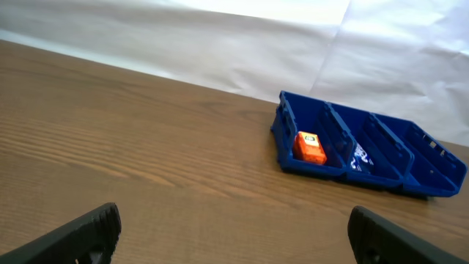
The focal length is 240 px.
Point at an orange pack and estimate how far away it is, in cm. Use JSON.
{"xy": [308, 151], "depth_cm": 38.4}
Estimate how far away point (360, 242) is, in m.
0.08
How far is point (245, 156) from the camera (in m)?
0.41
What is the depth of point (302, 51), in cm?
53.9
